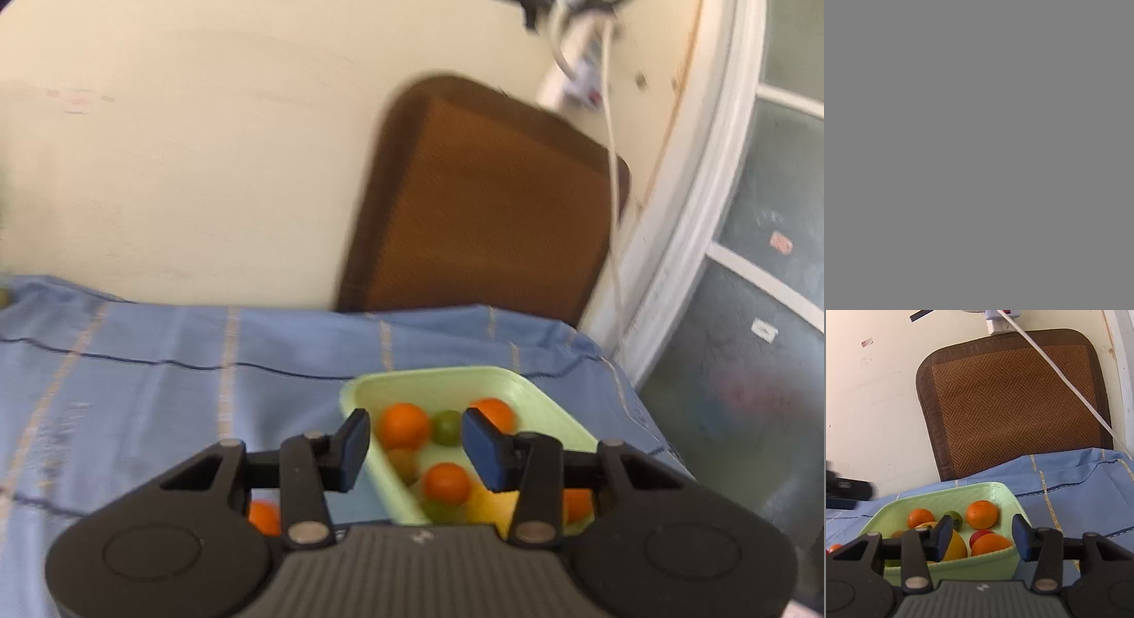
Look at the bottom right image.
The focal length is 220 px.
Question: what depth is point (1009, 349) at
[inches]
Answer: 15.3 in.

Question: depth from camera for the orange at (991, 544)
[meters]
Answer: 0.182 m.

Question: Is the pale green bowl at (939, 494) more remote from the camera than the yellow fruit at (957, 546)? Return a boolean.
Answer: True

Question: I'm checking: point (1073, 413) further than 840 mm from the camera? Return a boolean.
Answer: False

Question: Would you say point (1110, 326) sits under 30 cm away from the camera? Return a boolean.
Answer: False

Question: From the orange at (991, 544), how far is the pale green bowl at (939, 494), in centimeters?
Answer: 15.3 cm.

